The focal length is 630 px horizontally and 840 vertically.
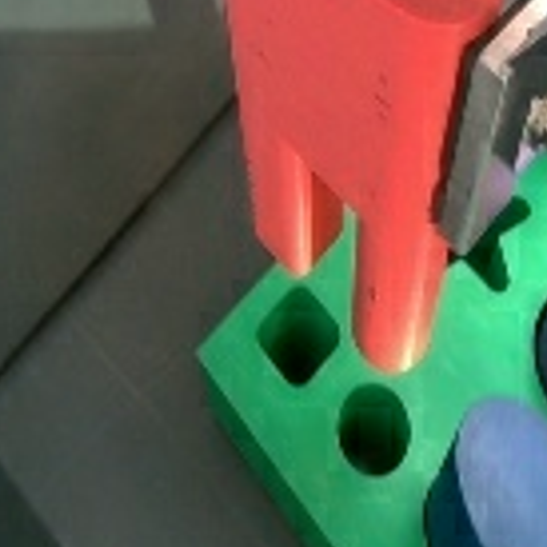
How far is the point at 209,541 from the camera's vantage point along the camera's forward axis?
0.266m

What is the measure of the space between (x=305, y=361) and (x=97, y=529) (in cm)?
10.3

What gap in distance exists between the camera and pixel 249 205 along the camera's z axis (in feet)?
1.078

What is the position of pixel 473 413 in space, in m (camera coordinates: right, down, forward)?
(0.057, 0.030, 0.177)

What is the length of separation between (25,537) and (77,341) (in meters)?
0.073

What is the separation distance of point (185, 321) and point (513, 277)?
151 mm

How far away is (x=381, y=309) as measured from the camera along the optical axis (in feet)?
0.549

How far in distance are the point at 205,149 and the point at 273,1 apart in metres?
0.215

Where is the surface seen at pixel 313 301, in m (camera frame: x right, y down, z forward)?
(0.017, 0.008, 0.255)

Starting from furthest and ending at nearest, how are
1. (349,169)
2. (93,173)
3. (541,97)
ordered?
(93,173) > (349,169) > (541,97)

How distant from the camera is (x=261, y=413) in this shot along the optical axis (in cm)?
23.3

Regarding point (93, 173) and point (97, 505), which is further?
point (93, 173)

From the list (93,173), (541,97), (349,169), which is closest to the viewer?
(541,97)

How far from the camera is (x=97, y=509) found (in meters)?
0.274

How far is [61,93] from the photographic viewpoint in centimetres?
29.9

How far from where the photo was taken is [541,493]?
0.167 meters

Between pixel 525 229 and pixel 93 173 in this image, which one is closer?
pixel 525 229

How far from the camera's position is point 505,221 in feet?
0.918

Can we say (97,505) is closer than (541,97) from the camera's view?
No

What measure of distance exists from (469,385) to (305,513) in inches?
2.76

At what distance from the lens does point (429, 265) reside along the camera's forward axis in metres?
0.153

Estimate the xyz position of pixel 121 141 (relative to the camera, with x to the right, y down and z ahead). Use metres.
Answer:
(-0.076, -0.050, 0.316)

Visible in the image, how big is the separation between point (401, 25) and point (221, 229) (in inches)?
8.79
